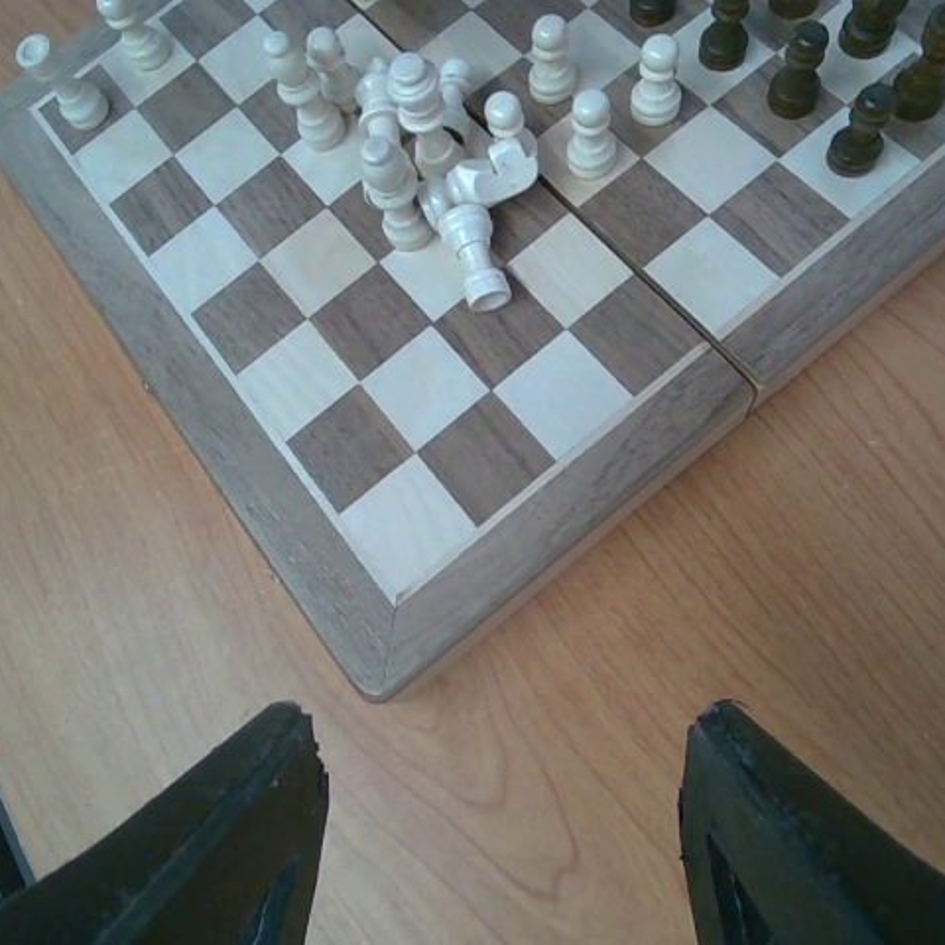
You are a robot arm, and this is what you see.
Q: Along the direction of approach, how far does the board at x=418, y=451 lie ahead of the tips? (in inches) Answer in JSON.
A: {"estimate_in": 5.6}
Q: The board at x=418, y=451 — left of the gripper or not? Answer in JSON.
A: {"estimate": true}
